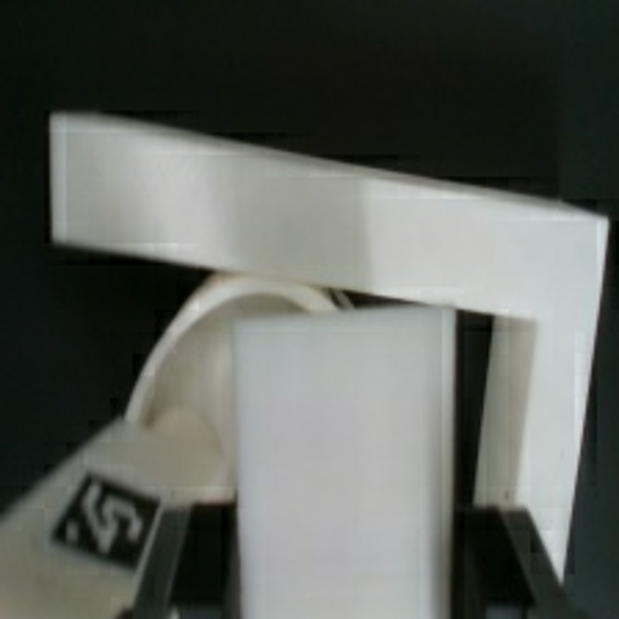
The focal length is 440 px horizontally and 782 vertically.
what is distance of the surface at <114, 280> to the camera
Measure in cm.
Approximately 16.2 cm.
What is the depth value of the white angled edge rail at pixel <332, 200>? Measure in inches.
Approximately 5.1 in.
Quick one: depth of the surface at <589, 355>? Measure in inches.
Approximately 5.6 in.
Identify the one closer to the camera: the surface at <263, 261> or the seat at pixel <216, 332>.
The surface at <263, 261>.
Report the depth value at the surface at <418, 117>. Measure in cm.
Approximately 15.8 cm.
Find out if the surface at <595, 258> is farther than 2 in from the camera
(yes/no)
Yes.
